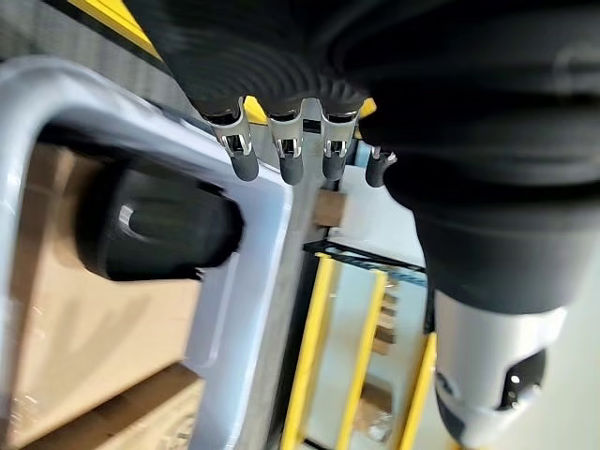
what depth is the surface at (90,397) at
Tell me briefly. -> Maybe 12.5 inches.
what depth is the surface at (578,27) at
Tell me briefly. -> Maybe 1.5 inches.
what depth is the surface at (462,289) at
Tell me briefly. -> Maybe 2.5 inches.
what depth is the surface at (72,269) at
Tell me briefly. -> Maybe 10.4 inches.
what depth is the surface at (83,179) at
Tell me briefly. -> Maybe 10.2 inches.
